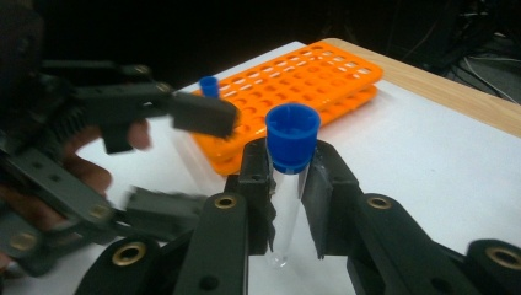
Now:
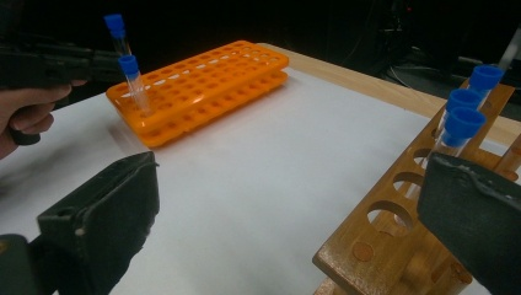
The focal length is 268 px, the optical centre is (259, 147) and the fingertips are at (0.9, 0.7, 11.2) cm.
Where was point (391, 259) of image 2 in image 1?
out of view
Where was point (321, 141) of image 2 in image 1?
[428, 186]
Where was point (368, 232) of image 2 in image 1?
out of view
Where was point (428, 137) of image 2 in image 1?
out of view
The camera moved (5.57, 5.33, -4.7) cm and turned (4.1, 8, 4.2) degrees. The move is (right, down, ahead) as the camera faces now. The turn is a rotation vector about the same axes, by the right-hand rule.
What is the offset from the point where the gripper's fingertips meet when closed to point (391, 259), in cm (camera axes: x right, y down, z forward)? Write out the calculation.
Match in image 1: out of view, so can't triangulate
Depth: about 12.6 cm
Right of the camera = (x - centre x) * depth / focal length = (391 - 259) * 12.6 / 268 = 6.2 cm
Down from the camera = (y - centre y) * depth / focal length = (259 - 147) * 12.6 / 268 = 5.3 cm
From the fingertips = (right, down, depth) - fingertips = (6.2, 5.3, 12.6) - (0.9, 0.7, 11.2) = (5.3, 4.6, 1.4) cm
Between the fingers? no
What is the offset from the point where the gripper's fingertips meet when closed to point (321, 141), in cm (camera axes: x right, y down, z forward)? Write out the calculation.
Match in image 1: (428, 186)
Lens distortion: small
Corrected for the turn = (428, 186) rotated by (-4.1, -8, -4.2) degrees = (384, 192)
Parallax in x = 384 - 321 = 63 px
Pixels from centre = 384 - 259 = 125 px
Depth = (focal length * move right - pixels from centre * move ahead) / parallax = (268 * 5.57 - 125 * (-4.7)) / 63 = (1492.76 - (-587.5)) / 63 = 2080.26 / 63 = 33.0 cm
Right of the camera = (x - centre x) * depth / focal length = (321 - 259) * 33.0 / 268 = 7.6 cm
Down from the camera = (y - centre y) * depth / focal length = (141 - 147) * 33.0 / 268 = -0.7 cm
From the fingertips = (right, down, depth) - fingertips = (7.6, -0.7, 33.0) - (0.9, 0.7, 11.2) = (6.7, -1.4, 21.8) cm
Between the fingers? no
